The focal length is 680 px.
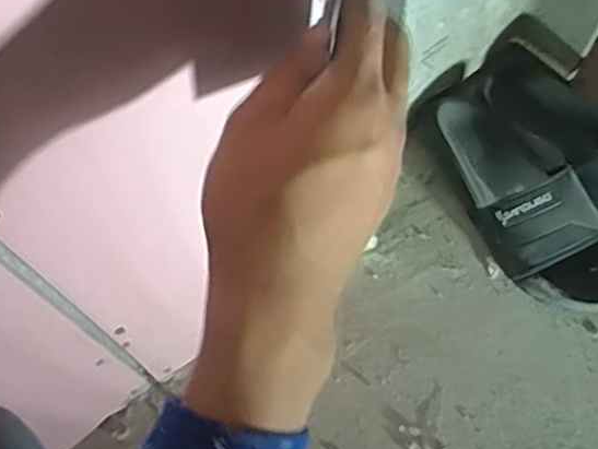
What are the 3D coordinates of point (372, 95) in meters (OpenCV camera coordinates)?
(0.027, -0.048, 0.249)

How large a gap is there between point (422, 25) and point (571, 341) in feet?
1.106

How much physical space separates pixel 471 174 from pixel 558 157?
0.093 metres

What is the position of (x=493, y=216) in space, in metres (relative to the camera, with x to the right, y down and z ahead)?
(0.192, -0.007, 0.663)

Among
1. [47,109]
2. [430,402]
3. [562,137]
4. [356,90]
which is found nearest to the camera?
[356,90]

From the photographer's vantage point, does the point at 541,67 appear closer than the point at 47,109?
No

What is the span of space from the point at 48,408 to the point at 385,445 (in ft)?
0.959

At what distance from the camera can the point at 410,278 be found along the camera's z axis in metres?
0.689

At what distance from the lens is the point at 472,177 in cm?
70.7

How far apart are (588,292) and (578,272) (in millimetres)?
29

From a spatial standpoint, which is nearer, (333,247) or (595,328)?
(333,247)

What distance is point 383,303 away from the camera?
68.2 centimetres

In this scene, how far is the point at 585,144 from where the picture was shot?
0.693 meters

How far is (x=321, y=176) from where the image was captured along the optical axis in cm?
24.2

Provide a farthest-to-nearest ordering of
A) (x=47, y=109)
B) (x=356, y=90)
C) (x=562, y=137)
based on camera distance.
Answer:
(x=562, y=137) → (x=47, y=109) → (x=356, y=90)

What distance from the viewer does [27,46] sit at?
0.292 metres

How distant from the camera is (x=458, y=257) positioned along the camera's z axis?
2.291 ft

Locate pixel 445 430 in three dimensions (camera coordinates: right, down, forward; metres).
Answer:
(0.135, 0.190, 0.630)

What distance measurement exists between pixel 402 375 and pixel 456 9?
13.55 inches

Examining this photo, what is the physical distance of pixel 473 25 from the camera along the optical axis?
0.662 metres

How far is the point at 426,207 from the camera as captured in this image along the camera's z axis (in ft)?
2.363

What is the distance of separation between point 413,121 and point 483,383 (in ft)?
0.941
